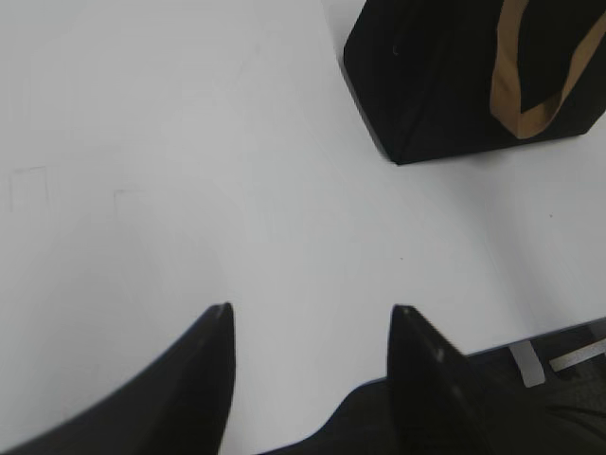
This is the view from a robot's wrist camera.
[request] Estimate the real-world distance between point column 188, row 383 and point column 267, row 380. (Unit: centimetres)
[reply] 22.6 cm
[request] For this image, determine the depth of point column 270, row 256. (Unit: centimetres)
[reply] 34.0 cm
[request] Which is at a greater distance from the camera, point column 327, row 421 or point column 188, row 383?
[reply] Point column 327, row 421
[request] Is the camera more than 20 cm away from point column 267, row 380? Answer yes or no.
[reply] Yes
